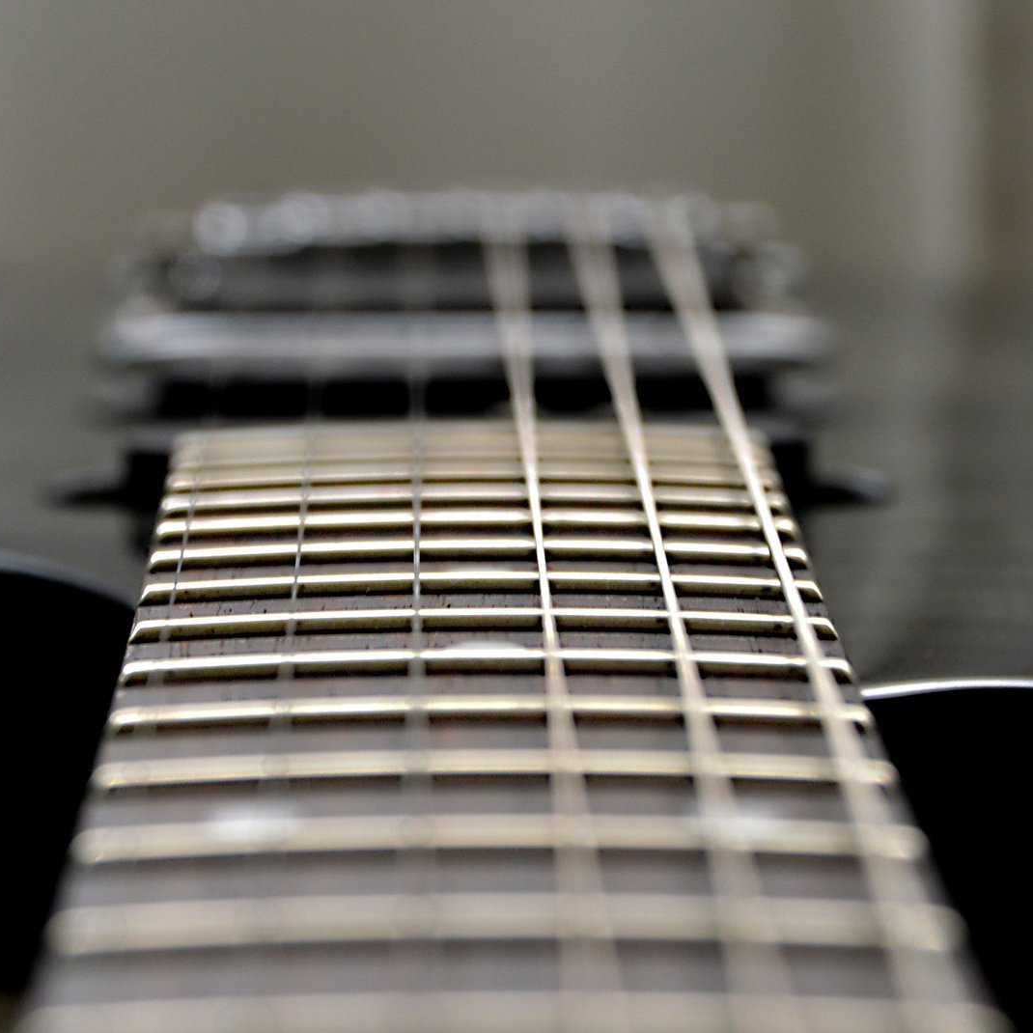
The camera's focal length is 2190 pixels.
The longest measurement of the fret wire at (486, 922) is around 52 mm.
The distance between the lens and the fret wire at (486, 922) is 125 mm.
